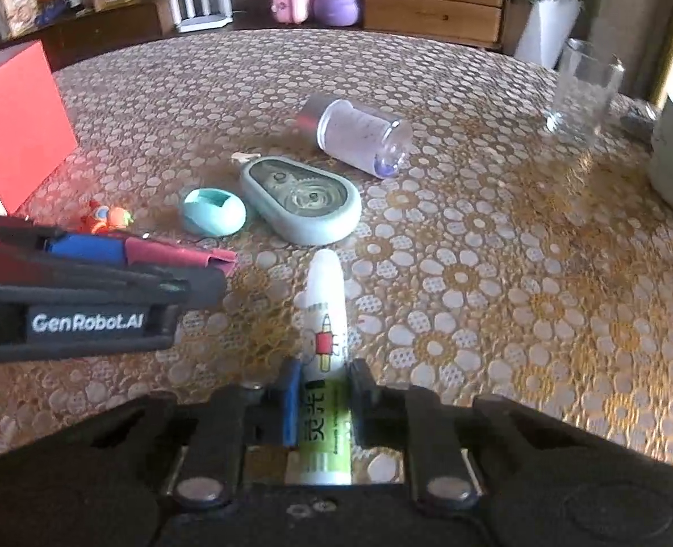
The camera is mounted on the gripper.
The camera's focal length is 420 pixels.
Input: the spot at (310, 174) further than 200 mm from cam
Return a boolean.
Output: true
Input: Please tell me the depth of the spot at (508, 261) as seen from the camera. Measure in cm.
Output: 21.9 cm
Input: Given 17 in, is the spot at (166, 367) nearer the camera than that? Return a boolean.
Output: true
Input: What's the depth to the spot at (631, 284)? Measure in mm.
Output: 205 mm
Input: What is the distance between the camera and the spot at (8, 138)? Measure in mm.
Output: 235 mm
